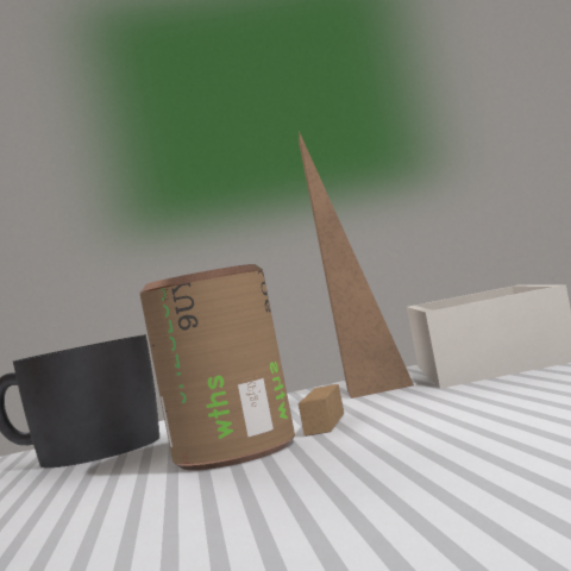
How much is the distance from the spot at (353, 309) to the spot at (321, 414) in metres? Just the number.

0.144

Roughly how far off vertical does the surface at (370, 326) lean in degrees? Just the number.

0

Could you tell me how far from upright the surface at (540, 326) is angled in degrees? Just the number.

0

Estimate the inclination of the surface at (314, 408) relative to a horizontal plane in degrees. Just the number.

90

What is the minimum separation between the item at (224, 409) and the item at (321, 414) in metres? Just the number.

0.006

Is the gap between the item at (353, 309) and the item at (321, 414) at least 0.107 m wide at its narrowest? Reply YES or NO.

NO

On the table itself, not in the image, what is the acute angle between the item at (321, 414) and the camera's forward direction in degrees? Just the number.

12

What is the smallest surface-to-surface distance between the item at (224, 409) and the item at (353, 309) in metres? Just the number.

0.120

